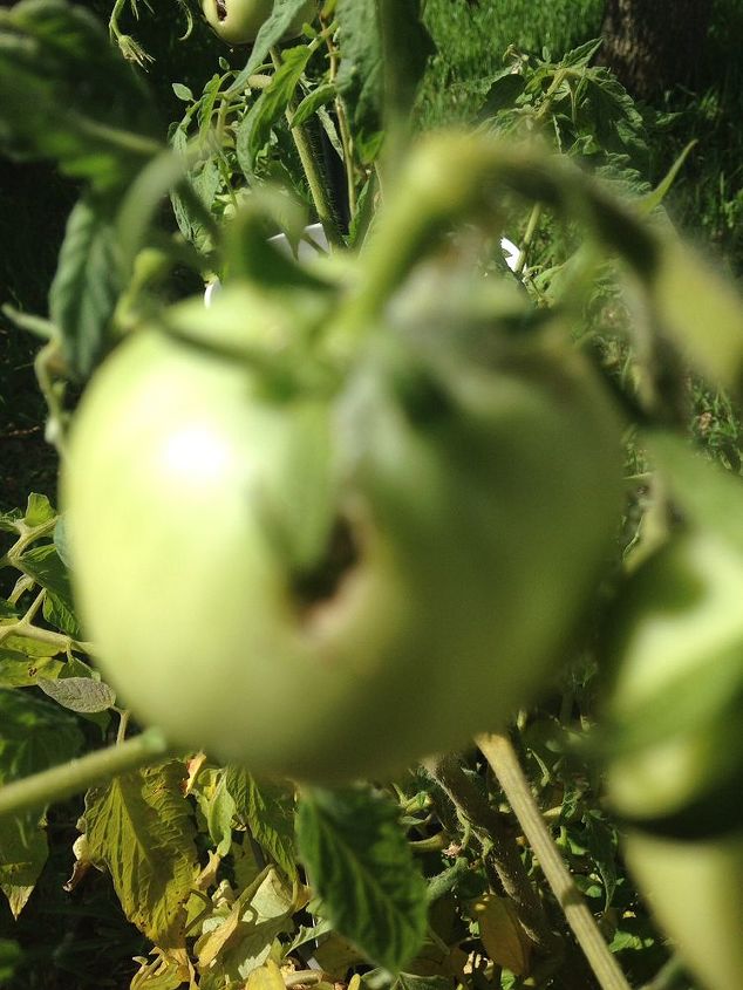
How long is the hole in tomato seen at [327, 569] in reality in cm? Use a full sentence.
The object referred to as the hole in tomato seen at [327, 569] is roughly 1.1 centimetres long.
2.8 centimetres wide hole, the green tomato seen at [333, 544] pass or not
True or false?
false
